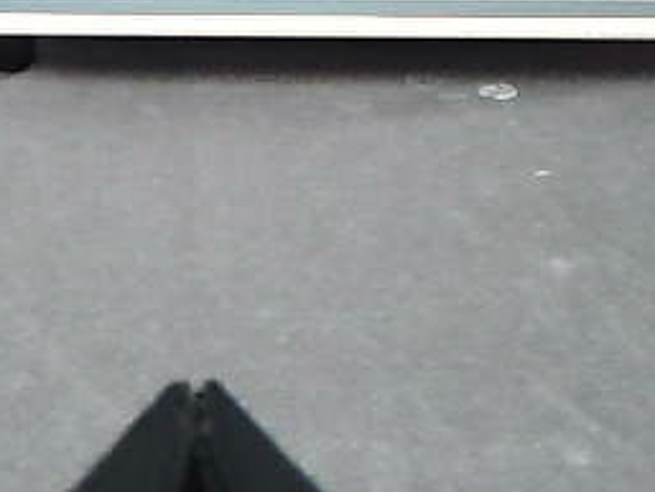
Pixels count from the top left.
What is the depth value of the spot at pixel (373, 223)? A rough figure will do. Reply in plain English.
Answer: 370 mm or so.
Could you estimate how far the spot at pixel (21, 95) is from the camera? A rough figure will do. Reply in plain English.
Answer: Roughly 408 mm.
Estimate how far the spot at pixel (373, 223) lies from the spot at pixel (584, 113) in the physical scene. A rough figure will do. Reply in plain English.
Answer: I get 118 mm.
Which sits in front relative to the camera, the spot at pixel (475, 233) or the spot at pixel (584, 113)? Reply in plain English.
Answer: The spot at pixel (475, 233) is nearer the lens.
how about the spot at pixel (559, 268), is it farther than 200 mm from the camera
Reply YES or NO.
Answer: YES
How far apart, point to point, are the spot at pixel (36, 52) and the spot at pixel (396, 332)? A rough figure will do. Reply in plain English.
Answer: About 196 mm, straight-line.
Nearer to camera: the spot at pixel (396, 332), or the spot at pixel (36, 52)? Reply in plain English.
Answer: The spot at pixel (396, 332) sits closer.
